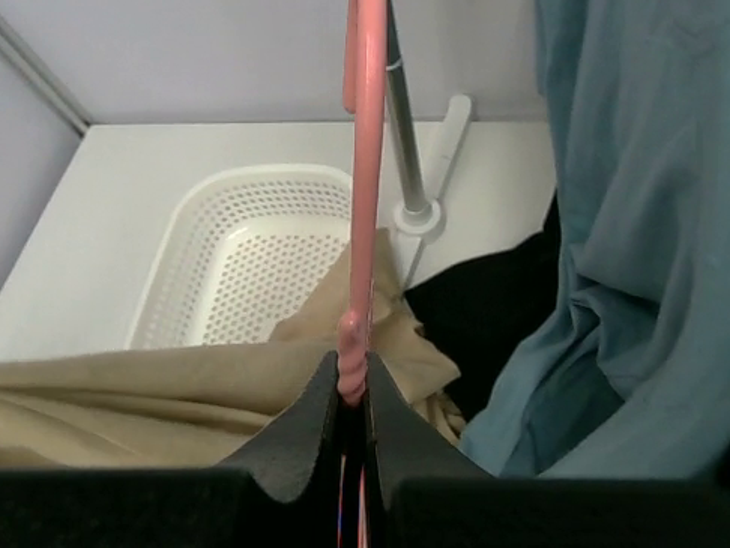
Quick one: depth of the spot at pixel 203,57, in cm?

About 78.3 centimetres.

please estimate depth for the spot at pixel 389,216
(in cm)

About 71.0 centimetres.

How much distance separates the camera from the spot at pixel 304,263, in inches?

About 28.1 inches.

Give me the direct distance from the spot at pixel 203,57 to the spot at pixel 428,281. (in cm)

About 43.1 centimetres.

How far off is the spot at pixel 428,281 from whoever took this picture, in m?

About 0.650 metres.

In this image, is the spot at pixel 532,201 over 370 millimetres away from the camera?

Yes.

